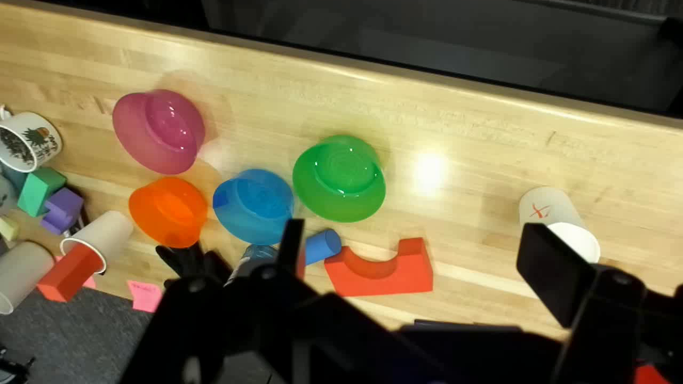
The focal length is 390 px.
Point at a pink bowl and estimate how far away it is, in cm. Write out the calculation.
Position in the image: (160, 131)
Edges: (114, 109), (200, 147)
Size in the image = √((200 - 114)² + (147 - 109)²) = 94 px
True size ≈ 12.3 cm
Depth = focal length × true size / size in the image = 390 × 12.3 / 94 = 51.0 cm
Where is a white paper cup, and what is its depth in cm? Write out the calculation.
Position in the image: (105, 233)
Edges: (88, 224), (111, 260)
Size in the image = √((111 - 88)² + (260 - 224)²) = 43 px
True size ≈ 7.1 cm
Depth = focal length × true size / size in the image = 390 × 7.1 / 43 = 64.4 cm
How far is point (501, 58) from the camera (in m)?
1.336
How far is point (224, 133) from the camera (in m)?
0.536
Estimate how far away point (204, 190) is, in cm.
60.6
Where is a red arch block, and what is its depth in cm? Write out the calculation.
Position in the image: (361, 278)
Edges: (328, 273), (430, 263)
Size in the image = √((430 - 328)² + (273 - 263)²) = 102 px
True size ≈ 15.7 cm
Depth = focal length × true size / size in the image = 390 × 15.7 / 102 = 60.0 cm
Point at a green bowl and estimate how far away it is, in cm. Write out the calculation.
Position in the image: (340, 187)
Edges: (296, 193), (379, 168)
Size in the image = √((379 - 296)² + (193 - 168)²) = 87 px
True size ≈ 11.5 cm
Depth = focal length × true size / size in the image = 390 × 11.5 / 87 = 51.6 cm
